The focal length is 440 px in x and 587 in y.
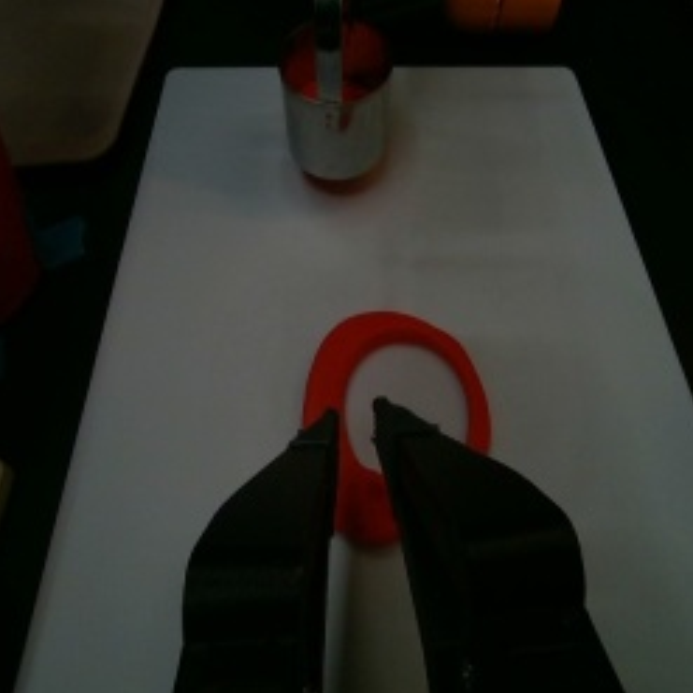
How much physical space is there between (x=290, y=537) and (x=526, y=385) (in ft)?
0.45

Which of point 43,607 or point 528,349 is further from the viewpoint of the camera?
point 528,349

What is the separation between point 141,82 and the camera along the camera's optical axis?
0.27m

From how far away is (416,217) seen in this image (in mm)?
224

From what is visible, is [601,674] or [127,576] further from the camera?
[127,576]

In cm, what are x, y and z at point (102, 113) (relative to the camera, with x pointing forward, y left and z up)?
(25.6, 14.3, 10.3)

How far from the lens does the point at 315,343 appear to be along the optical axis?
193 millimetres

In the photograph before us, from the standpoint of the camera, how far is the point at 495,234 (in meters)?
0.22

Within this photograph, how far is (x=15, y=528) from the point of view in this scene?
16.0cm

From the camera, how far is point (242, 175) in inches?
9.33

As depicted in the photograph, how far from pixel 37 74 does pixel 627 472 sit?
1.184 ft

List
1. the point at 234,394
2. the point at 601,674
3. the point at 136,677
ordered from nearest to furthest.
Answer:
the point at 601,674, the point at 136,677, the point at 234,394

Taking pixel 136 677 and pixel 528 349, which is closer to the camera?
pixel 136 677

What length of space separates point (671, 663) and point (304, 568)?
0.465 ft

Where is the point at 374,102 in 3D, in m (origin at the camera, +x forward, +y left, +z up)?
(0.204, -0.013, 0.085)

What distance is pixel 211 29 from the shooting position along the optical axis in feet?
0.99

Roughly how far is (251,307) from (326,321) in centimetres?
3.5

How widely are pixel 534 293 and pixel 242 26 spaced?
24.0 cm

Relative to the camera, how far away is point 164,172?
0.781 ft

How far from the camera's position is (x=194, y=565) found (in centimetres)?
7.2

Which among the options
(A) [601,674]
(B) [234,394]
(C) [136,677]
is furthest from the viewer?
(B) [234,394]

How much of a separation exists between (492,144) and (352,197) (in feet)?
0.28

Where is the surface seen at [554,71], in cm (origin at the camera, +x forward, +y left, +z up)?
(27.7, -13.2, 13.1)
